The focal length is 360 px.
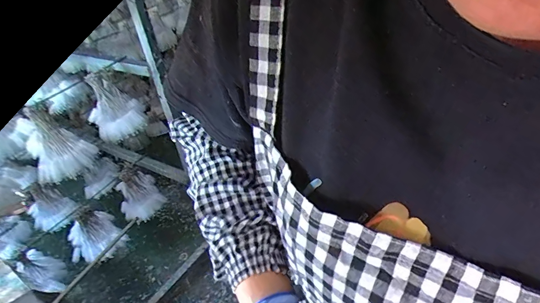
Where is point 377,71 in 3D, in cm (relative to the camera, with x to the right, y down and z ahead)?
(5.6, -4.2, 18.5)

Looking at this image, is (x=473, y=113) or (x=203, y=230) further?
(x=203, y=230)

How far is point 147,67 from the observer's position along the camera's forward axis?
103.5 cm

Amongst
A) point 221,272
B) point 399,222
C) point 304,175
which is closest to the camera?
point 399,222

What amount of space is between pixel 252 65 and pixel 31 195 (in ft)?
4.41

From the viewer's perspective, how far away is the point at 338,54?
19.4 centimetres

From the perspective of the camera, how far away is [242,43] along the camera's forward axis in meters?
0.24

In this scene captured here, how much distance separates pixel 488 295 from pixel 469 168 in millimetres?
61

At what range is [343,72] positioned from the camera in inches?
7.70

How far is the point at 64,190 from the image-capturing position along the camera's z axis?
1421mm

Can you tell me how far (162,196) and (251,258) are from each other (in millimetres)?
1136

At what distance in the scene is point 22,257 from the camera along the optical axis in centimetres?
107.2

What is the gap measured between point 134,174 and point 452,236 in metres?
1.29

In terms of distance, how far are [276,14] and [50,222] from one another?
4.503 ft

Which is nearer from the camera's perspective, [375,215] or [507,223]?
[507,223]

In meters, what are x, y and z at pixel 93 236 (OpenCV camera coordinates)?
(-0.584, 0.281, 1.185)

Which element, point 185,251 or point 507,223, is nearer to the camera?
point 507,223

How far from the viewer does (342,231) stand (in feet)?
0.67

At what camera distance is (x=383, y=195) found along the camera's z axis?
20.6 cm

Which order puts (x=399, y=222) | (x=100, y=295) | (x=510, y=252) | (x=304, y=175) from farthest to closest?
(x=100, y=295) → (x=304, y=175) → (x=399, y=222) → (x=510, y=252)

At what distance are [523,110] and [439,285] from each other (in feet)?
0.31

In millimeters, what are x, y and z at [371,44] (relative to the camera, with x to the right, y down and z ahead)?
(52, -55, 184)

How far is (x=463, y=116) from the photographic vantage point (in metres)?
0.17
